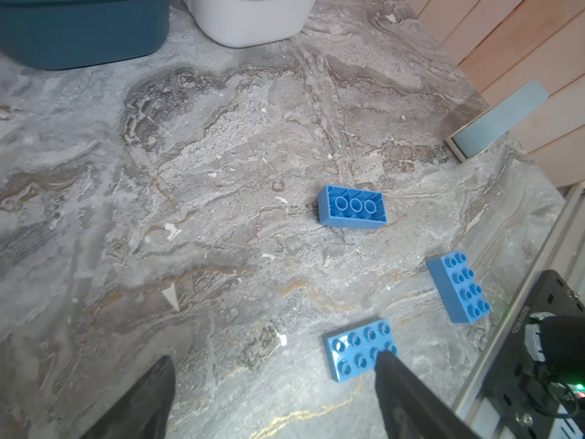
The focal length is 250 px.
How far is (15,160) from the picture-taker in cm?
17.1

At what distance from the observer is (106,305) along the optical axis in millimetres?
164

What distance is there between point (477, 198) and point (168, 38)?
41.4 centimetres

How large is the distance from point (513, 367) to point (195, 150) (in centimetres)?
37.8

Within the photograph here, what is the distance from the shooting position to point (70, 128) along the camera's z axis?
191 mm

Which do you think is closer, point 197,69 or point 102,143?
point 102,143

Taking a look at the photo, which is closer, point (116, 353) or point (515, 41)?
point (116, 353)

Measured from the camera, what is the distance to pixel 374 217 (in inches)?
10.06

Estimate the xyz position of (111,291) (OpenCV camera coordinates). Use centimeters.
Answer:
(-13.0, 4.8, 16.7)

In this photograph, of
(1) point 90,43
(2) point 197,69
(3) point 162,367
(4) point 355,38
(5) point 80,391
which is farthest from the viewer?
(4) point 355,38

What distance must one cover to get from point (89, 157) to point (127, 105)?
58 mm

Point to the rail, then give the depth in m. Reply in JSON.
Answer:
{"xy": [543, 265], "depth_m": 0.348}

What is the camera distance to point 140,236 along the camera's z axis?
18.5cm

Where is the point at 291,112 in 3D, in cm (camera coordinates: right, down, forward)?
(-0.2, -11.2, 27.9)

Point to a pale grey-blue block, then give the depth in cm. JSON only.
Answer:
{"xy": [502, 117], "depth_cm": 32.4}

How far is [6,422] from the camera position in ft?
0.425

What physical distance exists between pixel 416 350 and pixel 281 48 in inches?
13.61

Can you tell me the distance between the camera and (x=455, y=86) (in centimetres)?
41.7

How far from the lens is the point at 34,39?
170mm
